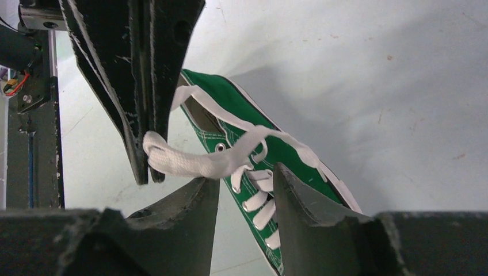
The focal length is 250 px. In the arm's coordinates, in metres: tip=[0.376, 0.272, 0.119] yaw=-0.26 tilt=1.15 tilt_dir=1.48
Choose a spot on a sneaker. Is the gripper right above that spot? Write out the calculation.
Sneaker: at (246, 143)
Spot straight below the gripper: (267, 174)
Offset right in the picture ~ 0.015 m, ignoring height (the point only appears left of the landing spot because of the viewpoint)
Offset up in the picture ~ 0.007 m
Picture right, in the arm's axes = (cos(yaw), sin(yaw)) = (cos(-0.26), sin(-0.26)) = (0.966, -0.257)
Picture up, in the arm's axes = (-sin(yaw), cos(yaw)) = (0.257, 0.966)
Move = offset right * picture right + offset up * picture up = 0.015 * (0.966, -0.257) + 0.007 * (0.257, 0.966) = (0.016, 0.003) m
New position = tip + move = (0.376, 0.272) + (0.016, 0.003) = (0.392, 0.275) m
Distance to move = sqrt(0.016**2 + 0.003**2) = 0.016 m
Lined up (within 0.02 m)? 0.016 < 0.02, so yes
